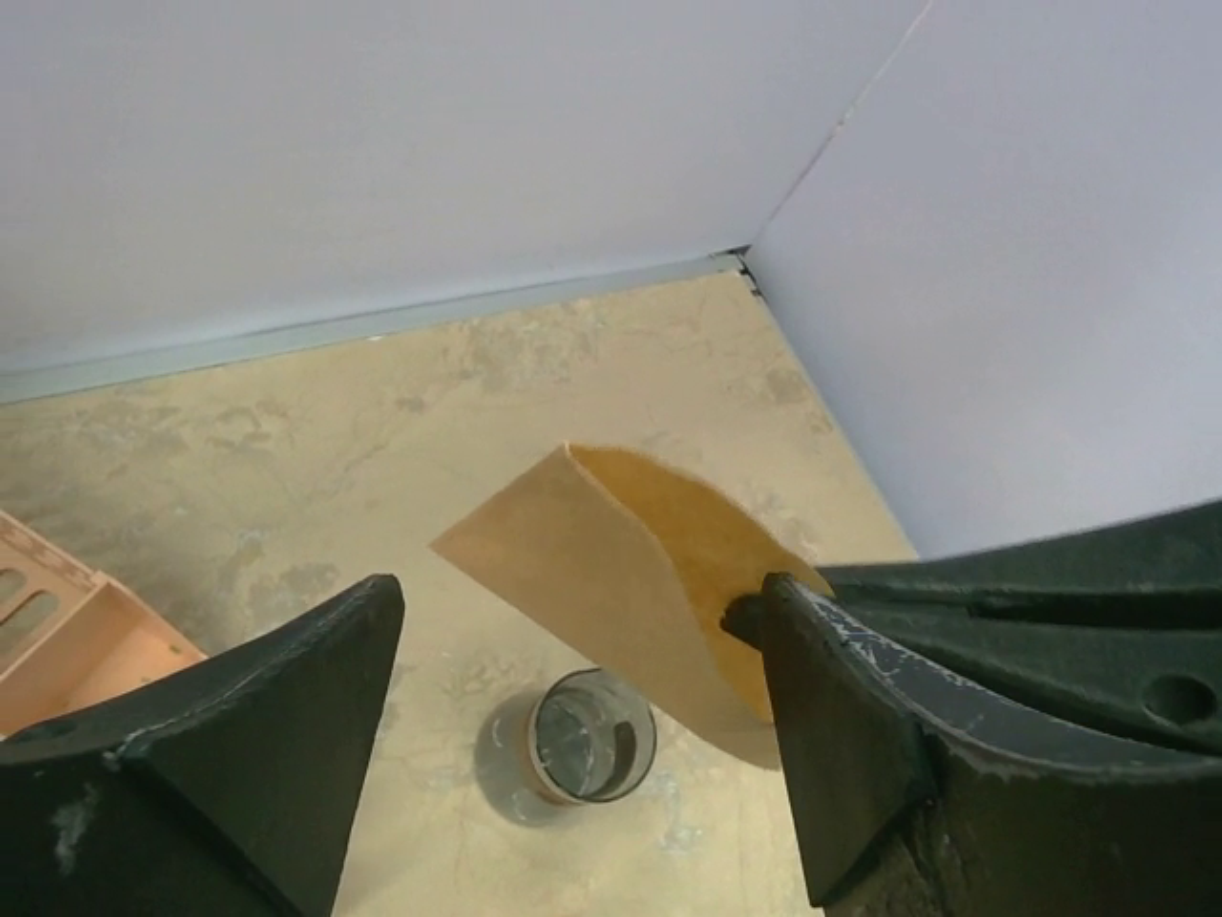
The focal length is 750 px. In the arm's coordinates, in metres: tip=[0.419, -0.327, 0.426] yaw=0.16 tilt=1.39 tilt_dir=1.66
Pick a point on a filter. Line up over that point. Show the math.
Filter: pixel (611, 575)
Where the gripper would land: (383, 810)
Error right in the picture ~ 0.007 m
Error up in the picture ~ 0.004 m
Picture right, in the arm's axes = (cos(yaw), sin(yaw)) = (cos(0.16), sin(0.16)) = (0.987, 0.159)
Picture up, in the arm's axes = (-sin(yaw), cos(yaw)) = (-0.159, 0.987)
Move = error right * picture right + error up * picture up = 0.007 * (0.987, 0.159) + 0.004 * (-0.159, 0.987) = (0.006, 0.005) m
Goal = tip + move = (0.419, -0.327) + (0.006, 0.005) = (0.425, -0.322) m
Distance to move = sqrt(0.006**2 + 0.005**2) = 0.008 m
Lined up before moving (within 0.02 m)? 0.008 < 0.02, so yes
